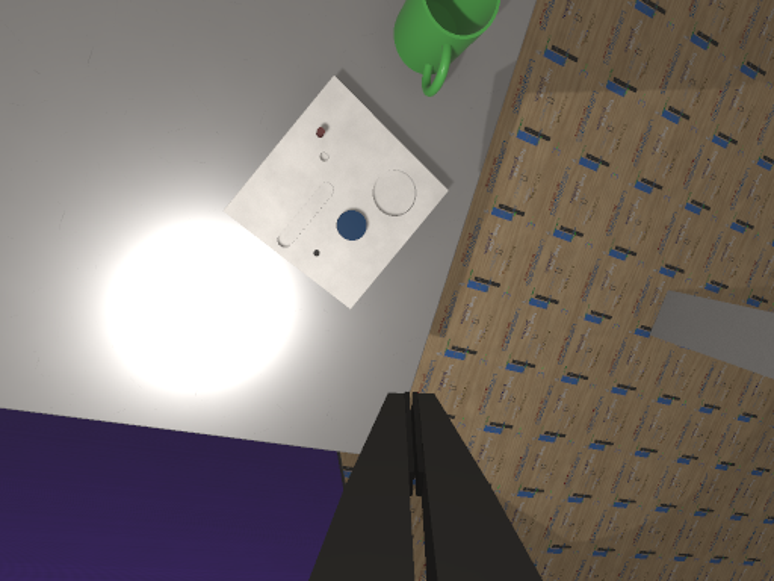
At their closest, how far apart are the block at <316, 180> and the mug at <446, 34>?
2.0 inches
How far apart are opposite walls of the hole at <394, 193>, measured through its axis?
2.0 inches
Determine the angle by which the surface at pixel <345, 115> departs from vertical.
90 degrees
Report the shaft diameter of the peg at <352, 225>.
1.3 inches
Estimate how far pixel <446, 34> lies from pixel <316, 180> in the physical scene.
7.2 inches
